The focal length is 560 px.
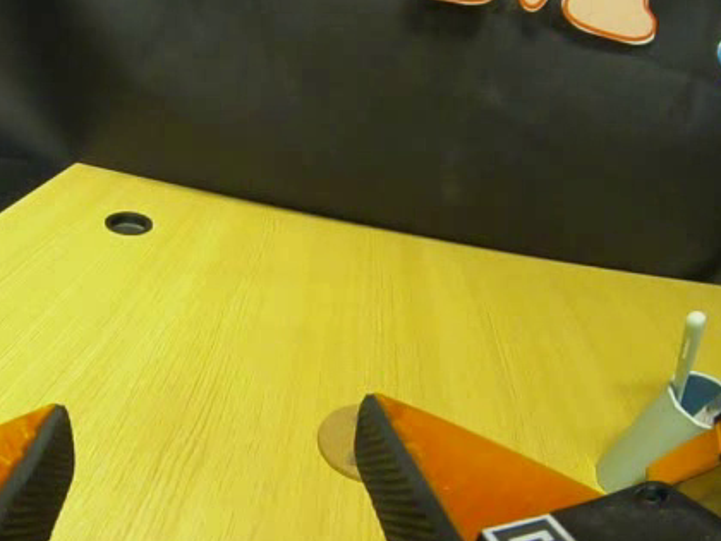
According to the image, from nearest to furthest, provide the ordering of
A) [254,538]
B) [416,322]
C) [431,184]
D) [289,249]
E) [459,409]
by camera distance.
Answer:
1. [254,538]
2. [459,409]
3. [416,322]
4. [289,249]
5. [431,184]

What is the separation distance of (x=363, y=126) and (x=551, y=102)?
0.250 m

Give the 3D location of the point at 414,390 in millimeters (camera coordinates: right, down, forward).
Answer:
(49, 115, 454)

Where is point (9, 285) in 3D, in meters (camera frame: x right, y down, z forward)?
(-0.303, 0.027, 0.413)

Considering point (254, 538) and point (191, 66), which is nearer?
point (254, 538)

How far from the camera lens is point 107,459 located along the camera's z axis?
30.7 cm

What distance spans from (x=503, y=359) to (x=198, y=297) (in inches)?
11.82

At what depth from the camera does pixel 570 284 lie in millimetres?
718

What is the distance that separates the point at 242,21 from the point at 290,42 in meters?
0.064

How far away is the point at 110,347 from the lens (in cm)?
39.9

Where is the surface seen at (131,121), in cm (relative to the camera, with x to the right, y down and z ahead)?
(-28.7, -21.2, 62.5)

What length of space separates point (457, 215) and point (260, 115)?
301 mm

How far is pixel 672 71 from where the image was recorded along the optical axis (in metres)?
0.624

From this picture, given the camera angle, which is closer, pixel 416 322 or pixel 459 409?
pixel 459 409

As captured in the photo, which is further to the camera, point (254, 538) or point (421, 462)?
point (254, 538)

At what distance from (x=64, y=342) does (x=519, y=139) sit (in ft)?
1.908

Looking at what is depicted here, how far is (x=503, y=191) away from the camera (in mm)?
715

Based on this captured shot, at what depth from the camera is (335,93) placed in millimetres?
629

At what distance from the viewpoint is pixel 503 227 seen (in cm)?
74.7

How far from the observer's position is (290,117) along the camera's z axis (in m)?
0.643

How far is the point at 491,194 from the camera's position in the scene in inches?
28.23

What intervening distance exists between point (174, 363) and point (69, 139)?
429 mm

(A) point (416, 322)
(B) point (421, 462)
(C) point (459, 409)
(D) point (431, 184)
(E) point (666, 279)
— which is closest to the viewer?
(B) point (421, 462)
